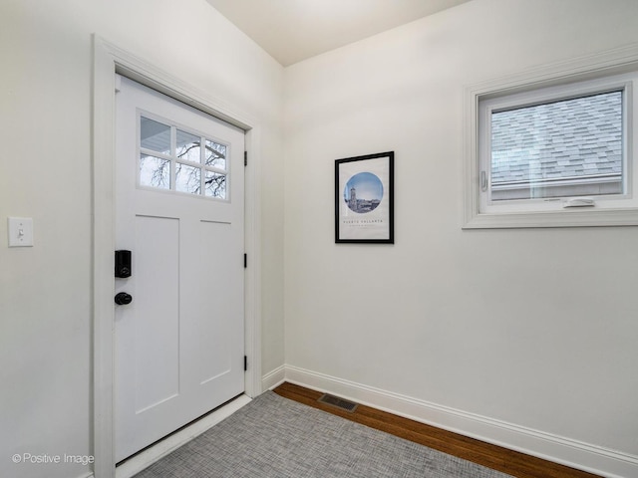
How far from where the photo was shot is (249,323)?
2.22 metres

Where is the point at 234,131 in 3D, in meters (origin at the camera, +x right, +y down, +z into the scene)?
(-0.63, -0.80, 2.16)

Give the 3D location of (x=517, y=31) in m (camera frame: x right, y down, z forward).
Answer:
(1.19, -1.24, 1.73)

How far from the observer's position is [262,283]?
7.59 feet

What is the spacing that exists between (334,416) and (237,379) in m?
0.76

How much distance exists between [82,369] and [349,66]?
8.30 ft

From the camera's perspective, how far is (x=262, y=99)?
234cm

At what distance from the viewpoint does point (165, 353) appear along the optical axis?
1706 mm

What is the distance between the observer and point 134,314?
156 centimetres

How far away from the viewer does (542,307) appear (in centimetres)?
166

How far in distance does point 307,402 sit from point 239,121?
2146 mm

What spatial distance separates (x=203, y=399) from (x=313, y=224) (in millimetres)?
1483

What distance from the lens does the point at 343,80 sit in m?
2.28

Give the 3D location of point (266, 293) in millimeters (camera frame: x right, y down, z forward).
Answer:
(-428, 444, 2359)

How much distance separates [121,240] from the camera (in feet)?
4.91

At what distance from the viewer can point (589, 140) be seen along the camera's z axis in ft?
5.47

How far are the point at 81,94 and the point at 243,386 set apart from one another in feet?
6.81

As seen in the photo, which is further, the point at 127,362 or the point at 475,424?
the point at 475,424

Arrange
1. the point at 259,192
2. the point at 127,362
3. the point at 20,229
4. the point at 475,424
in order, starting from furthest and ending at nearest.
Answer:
the point at 259,192 > the point at 475,424 > the point at 127,362 > the point at 20,229

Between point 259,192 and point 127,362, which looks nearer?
point 127,362

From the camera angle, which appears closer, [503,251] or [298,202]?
[503,251]

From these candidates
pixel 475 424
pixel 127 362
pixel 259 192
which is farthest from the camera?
pixel 259 192

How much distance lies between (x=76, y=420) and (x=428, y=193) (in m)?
2.26
